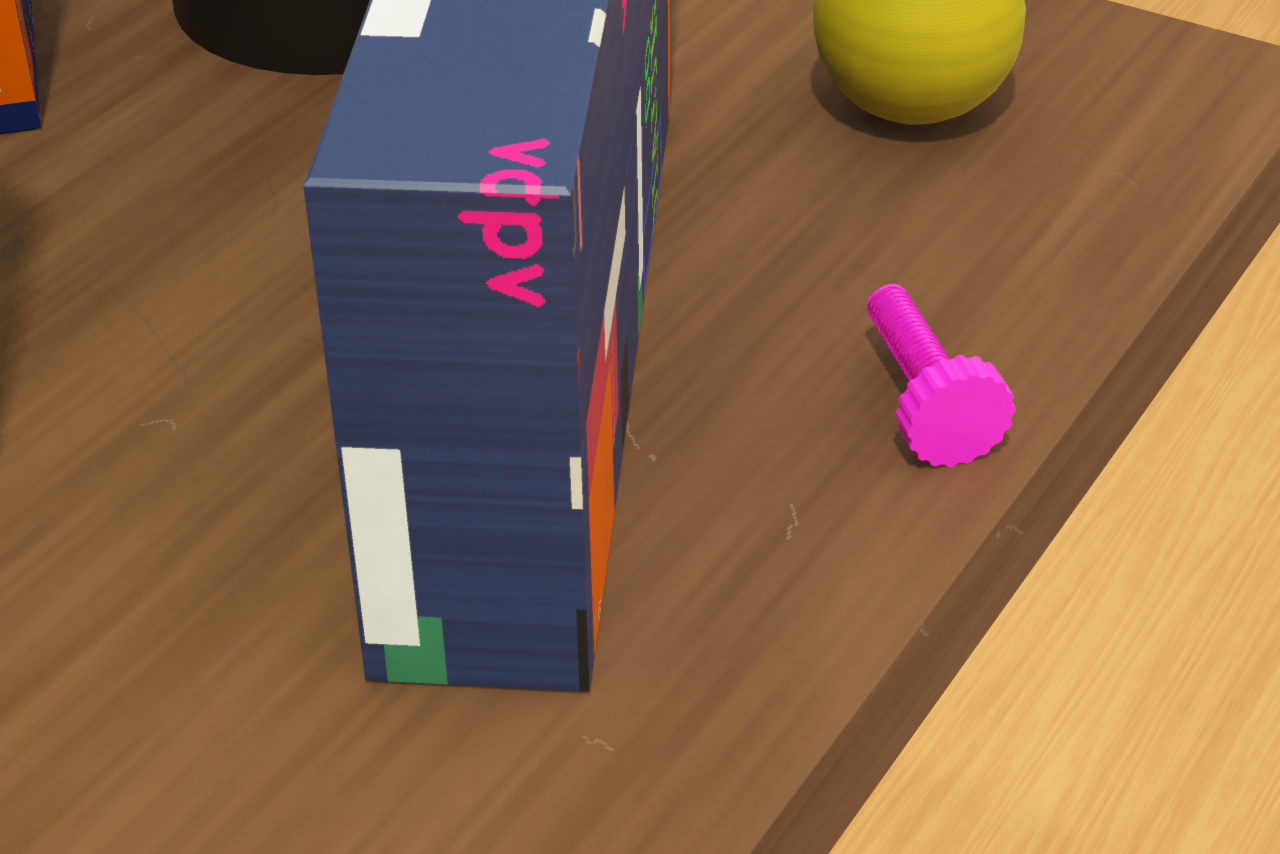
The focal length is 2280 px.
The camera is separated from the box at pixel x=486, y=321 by 302mm.
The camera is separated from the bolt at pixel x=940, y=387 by 374mm.
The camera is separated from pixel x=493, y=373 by 308mm.
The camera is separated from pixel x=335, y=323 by 305mm.
